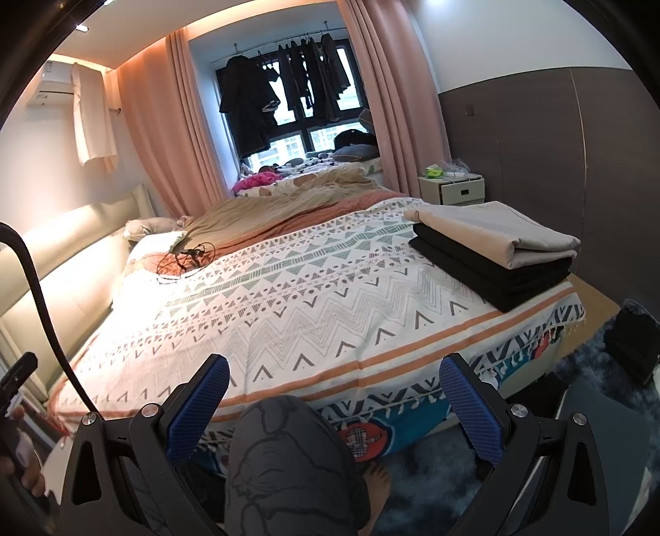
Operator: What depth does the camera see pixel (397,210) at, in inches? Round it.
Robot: 44 in
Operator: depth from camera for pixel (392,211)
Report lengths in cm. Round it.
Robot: 113 cm
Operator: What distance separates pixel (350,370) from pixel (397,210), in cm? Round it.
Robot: 90 cm
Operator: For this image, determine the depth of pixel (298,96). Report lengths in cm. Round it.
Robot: 204 cm
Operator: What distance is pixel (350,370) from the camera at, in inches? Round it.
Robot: 17 in
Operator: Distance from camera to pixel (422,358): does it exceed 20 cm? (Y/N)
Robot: Y
